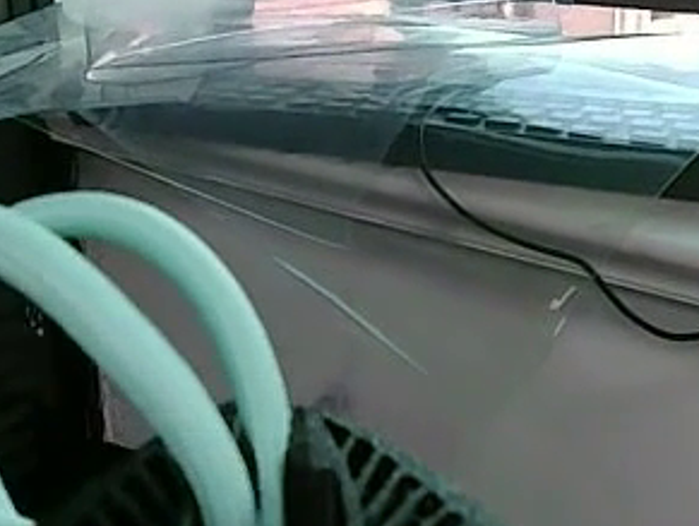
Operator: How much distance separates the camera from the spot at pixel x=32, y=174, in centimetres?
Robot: 90 centimetres
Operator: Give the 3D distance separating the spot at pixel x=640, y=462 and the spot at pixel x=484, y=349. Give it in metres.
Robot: 0.10 metres
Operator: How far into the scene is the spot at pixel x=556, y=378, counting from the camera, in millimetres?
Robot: 587 millimetres
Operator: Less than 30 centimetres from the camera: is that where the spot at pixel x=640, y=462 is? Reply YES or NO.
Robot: NO
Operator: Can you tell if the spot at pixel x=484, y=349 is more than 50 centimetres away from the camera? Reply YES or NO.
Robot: YES
